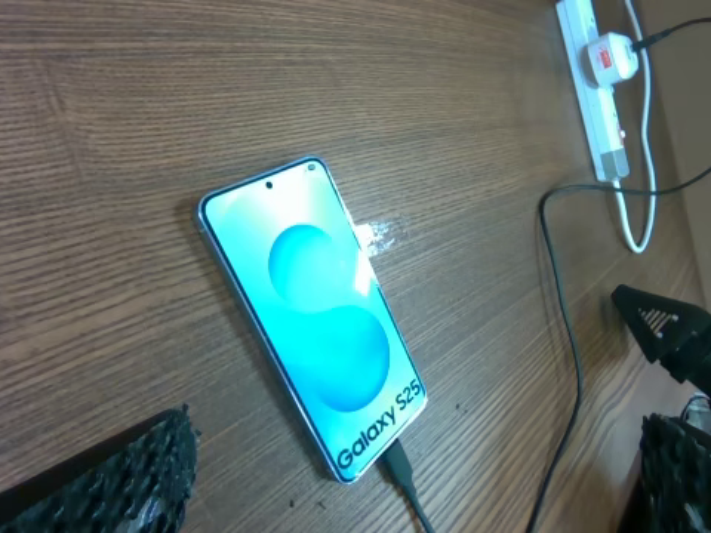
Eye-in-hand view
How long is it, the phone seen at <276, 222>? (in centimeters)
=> 14.5 centimeters.
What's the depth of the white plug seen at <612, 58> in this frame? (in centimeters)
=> 49.0 centimeters.
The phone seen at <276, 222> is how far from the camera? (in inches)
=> 8.4 inches.
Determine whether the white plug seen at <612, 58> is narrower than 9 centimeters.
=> Yes.
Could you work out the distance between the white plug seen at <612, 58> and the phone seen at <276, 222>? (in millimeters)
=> 425 millimeters.
